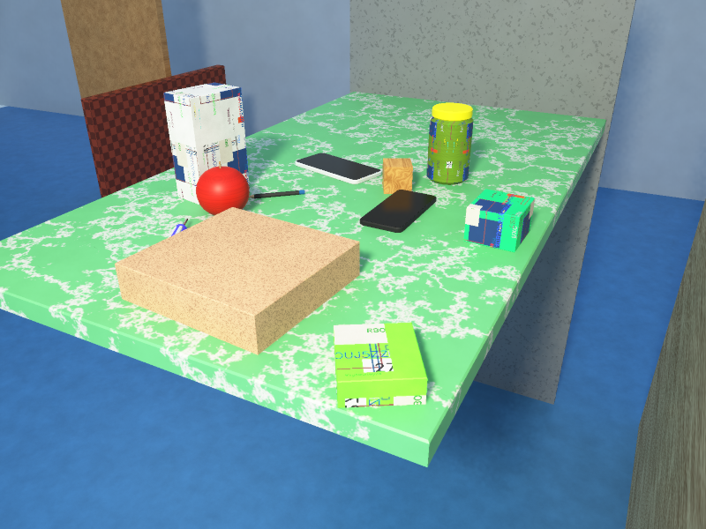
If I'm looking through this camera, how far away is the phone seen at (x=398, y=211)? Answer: 88.4 centimetres
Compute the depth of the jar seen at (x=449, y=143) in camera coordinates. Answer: 96.5 centimetres
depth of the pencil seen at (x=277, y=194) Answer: 95.3 centimetres
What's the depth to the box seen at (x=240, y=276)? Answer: 63.1 centimetres
